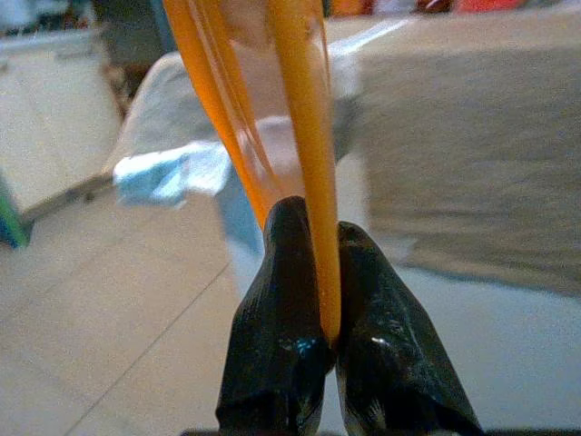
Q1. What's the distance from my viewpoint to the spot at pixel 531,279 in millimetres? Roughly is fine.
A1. 315 mm

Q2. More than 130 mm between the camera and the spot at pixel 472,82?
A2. Yes

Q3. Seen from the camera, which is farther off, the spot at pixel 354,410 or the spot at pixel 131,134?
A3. The spot at pixel 131,134

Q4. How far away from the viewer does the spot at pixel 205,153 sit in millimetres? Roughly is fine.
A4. 393 mm

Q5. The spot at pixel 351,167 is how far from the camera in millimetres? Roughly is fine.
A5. 342 mm

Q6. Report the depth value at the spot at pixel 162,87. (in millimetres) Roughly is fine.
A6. 372 mm

